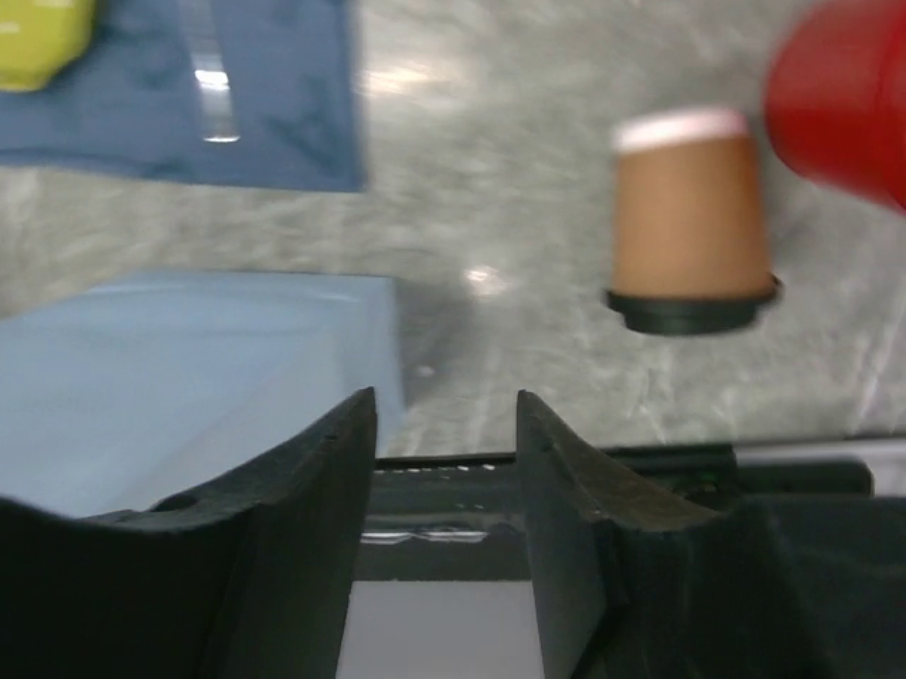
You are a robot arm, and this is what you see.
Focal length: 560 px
If this photo were printed across a two-page spread, which page would the black lid be on, left or right?
right

Does nudging the red cup on its left side, as the camera sees it, move it farther or closer, relative to the black lid?
farther

To slide the red cup toward the centre of the photo, which side of it should I push, right or left?
right

If you pan a magnifier upward starting at the photo's bottom edge, which of the black lid or the red cup does it pass over first?
the black lid

